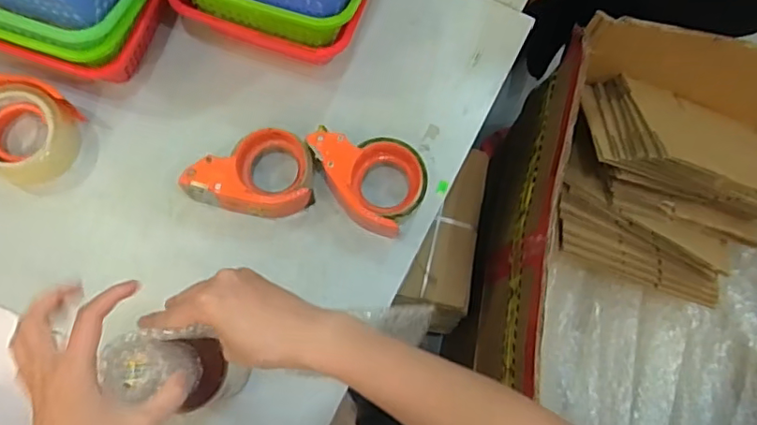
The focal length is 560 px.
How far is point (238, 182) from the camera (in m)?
0.612
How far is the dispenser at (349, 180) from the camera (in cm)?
65.0
